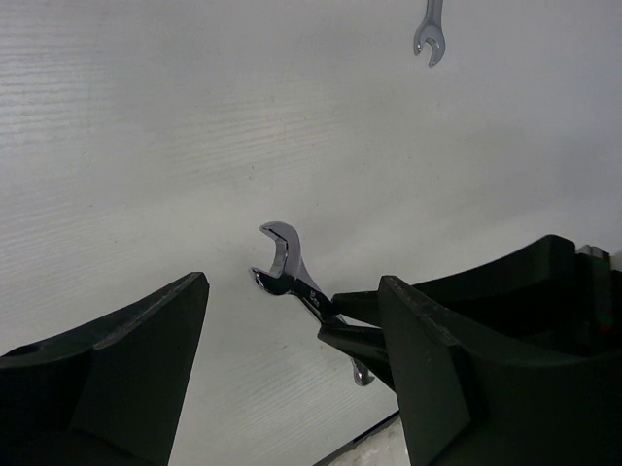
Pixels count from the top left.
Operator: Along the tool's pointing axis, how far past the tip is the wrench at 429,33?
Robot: The wrench at 429,33: 278 millimeters.
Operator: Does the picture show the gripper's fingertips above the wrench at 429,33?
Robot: No.
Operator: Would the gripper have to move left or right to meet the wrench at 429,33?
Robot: Right.
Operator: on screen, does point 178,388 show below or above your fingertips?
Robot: In the image, point 178,388 is below the fingertips.
